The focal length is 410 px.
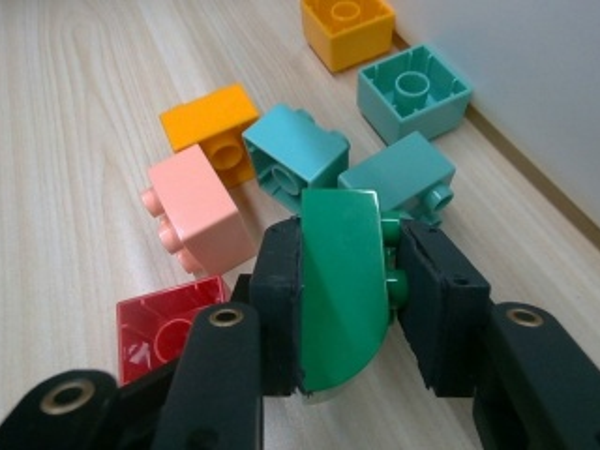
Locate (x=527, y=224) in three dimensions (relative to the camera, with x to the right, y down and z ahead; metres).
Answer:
(0.083, 0.000, 0.144)

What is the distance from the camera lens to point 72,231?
0.530 feet

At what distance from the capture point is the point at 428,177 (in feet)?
0.397

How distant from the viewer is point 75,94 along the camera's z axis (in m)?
0.201

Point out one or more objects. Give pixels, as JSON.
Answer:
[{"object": "green curved brick", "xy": [342, 282]}]

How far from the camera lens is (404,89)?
161 mm

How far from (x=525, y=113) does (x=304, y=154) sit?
7.6 centimetres

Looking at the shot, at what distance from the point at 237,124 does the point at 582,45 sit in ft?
0.341

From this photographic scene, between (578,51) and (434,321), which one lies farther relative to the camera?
(578,51)

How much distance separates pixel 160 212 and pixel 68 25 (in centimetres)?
16.7

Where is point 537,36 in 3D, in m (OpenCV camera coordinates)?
(0.069, -0.055, 0.116)

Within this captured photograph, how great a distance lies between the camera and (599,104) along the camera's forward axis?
0.353ft

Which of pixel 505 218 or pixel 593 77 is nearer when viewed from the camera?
pixel 593 77

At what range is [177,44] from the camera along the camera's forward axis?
0.213 m

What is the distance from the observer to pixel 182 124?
0.466 feet

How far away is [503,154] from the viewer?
6.28 inches

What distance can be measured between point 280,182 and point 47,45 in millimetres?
168
